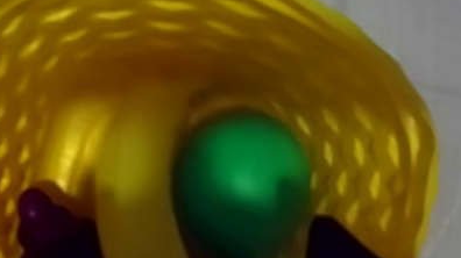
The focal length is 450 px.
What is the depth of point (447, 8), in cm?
27.7
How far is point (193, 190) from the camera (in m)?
0.189
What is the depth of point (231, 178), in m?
0.186
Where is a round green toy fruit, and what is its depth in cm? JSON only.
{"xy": [241, 188], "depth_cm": 18.6}
